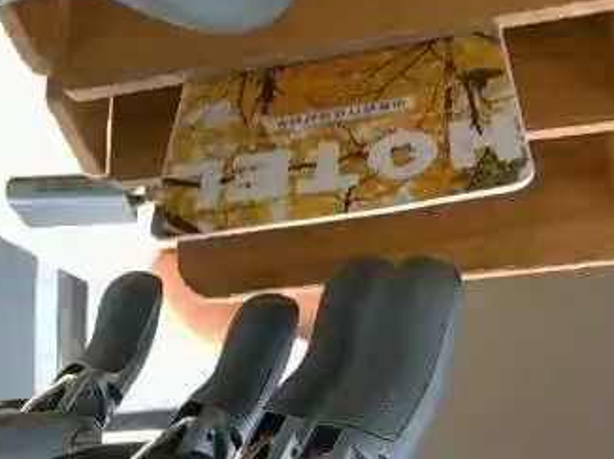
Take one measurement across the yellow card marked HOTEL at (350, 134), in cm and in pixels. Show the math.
True size ≈ 5.4 cm
Opposite edges: (163, 165), (517, 107)
Apparent size = √((517 - 163)² + (165 - 107)²) = 359 px
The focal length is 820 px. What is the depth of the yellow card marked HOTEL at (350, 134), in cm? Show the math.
Depth = focal length × true size / apparent size = 820 × 5.4 / 359 = 12.3 cm
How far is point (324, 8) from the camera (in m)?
0.14
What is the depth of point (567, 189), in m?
0.17
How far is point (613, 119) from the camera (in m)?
0.14
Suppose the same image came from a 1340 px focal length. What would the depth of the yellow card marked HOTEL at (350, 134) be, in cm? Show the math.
Depth = focal length × true size / apparent size = 1340 × 5.4 / 359 = 20.2 cm
